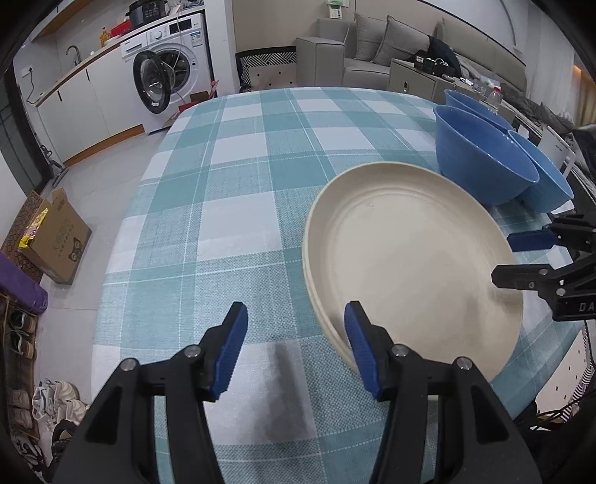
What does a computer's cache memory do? It keeps frequently used data close at hand so the processor can get to it faster.
I'm trying to tell which is farther from the camera, the washing machine seen at x=168, y=71 or the point seen at x=360, y=76. the point seen at x=360, y=76
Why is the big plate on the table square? The big plate isn't square; it is round.
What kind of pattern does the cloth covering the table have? It has a checked pattern of teal, pale blue and white squares.
Report the depth value at the teal checked tablecloth seen at x=242, y=186. Use centimetres. 24.3 centimeters
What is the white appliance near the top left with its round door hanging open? It is a front-loading washing machine.
What is the distance between the camera and point x=225, y=247, in centimetres? 19.6 centimeters
Estimate the true distance between the teal checked tablecloth seen at x=242, y=186 and the point seen at x=360, y=76. Use centimetres. 140.8 centimeters
